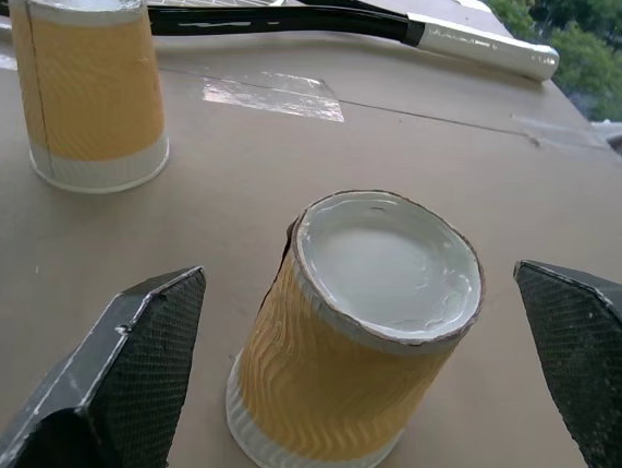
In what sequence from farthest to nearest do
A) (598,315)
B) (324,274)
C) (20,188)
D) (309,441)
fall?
1. (20,188)
2. (309,441)
3. (324,274)
4. (598,315)

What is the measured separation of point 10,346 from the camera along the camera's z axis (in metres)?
0.154

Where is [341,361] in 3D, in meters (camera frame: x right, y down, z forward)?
(0.008, 0.032, 0.107)

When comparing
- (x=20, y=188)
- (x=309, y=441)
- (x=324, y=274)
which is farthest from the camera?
(x=20, y=188)

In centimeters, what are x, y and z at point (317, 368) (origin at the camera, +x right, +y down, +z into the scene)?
(0.2, 3.5, 11.3)

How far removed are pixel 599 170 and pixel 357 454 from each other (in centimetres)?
34.5

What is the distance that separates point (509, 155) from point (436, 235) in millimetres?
251

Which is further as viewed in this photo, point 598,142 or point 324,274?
point 598,142

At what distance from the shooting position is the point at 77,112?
0.193 metres

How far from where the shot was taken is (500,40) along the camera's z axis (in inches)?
17.77

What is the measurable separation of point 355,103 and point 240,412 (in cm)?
25.8

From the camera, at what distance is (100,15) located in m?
0.172

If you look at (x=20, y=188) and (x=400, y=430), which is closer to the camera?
(x=400, y=430)

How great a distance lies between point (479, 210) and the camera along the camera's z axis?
0.883 ft

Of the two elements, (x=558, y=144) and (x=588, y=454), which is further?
(x=558, y=144)

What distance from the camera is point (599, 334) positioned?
2.80 inches

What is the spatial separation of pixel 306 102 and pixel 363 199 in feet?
0.691

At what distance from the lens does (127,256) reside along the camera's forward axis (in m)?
0.189

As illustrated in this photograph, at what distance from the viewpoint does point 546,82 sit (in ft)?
1.617

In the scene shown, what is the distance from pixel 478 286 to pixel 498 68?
44.0 cm

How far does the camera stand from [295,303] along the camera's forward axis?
110mm

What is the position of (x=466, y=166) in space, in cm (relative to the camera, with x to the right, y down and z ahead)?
(11.3, -4.9, 30.7)

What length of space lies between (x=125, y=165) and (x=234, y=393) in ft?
0.421
